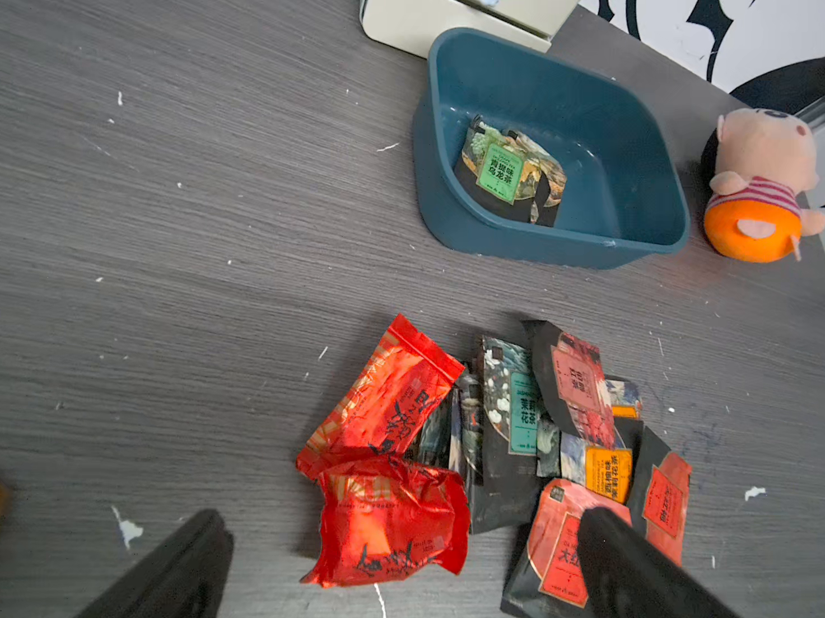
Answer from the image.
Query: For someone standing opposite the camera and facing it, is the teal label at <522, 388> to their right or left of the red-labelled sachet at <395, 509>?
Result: Left
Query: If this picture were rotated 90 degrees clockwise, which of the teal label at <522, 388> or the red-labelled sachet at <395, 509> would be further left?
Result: The red-labelled sachet
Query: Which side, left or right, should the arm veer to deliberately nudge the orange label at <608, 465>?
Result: Right
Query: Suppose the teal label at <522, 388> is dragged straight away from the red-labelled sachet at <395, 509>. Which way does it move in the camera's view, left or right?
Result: Right
